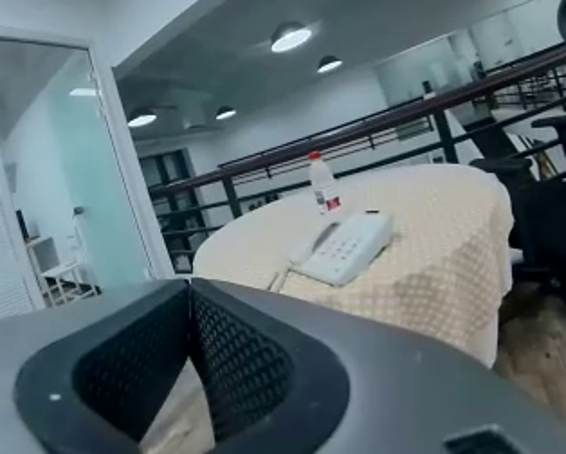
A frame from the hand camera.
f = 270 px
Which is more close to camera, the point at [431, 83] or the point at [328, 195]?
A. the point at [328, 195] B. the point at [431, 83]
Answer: A. the point at [328, 195]
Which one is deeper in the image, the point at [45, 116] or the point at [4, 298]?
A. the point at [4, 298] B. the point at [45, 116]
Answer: B. the point at [45, 116]
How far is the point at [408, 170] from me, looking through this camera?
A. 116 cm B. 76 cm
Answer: A. 116 cm
